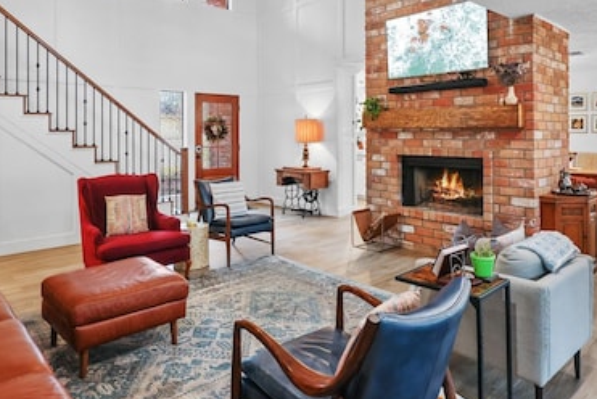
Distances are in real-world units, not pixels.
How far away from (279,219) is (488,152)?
3.64 metres

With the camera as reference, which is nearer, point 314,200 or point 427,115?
point 427,115

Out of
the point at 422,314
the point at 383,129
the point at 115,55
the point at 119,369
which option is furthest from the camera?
the point at 115,55

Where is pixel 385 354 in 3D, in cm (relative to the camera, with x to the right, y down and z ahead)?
(25, 43, 136)

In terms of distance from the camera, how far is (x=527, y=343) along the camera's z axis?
87.7 inches

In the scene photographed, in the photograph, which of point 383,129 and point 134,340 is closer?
point 134,340

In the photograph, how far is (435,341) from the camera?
4.74 ft

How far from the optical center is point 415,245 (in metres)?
5.42

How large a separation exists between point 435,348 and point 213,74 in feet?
24.3

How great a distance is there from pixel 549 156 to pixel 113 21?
6.29 meters

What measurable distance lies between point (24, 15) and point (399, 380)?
6841 mm

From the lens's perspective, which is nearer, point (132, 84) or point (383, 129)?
point (383, 129)

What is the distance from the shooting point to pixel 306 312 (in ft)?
11.8

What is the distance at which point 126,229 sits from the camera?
13.6ft

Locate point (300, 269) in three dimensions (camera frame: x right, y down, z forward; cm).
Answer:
(2, 67, 463)

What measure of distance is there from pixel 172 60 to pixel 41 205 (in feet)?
10.6

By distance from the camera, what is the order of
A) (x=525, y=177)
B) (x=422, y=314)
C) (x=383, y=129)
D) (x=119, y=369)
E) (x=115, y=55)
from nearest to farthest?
1. (x=422, y=314)
2. (x=119, y=369)
3. (x=525, y=177)
4. (x=383, y=129)
5. (x=115, y=55)

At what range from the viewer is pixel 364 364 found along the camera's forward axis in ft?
4.47

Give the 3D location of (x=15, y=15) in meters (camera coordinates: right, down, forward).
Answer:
(-3.80, -2.48, 5.97)

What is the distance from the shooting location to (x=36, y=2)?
6125 millimetres

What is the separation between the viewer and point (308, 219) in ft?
24.2

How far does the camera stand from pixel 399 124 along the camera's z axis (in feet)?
17.2

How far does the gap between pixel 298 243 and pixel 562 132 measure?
128 inches
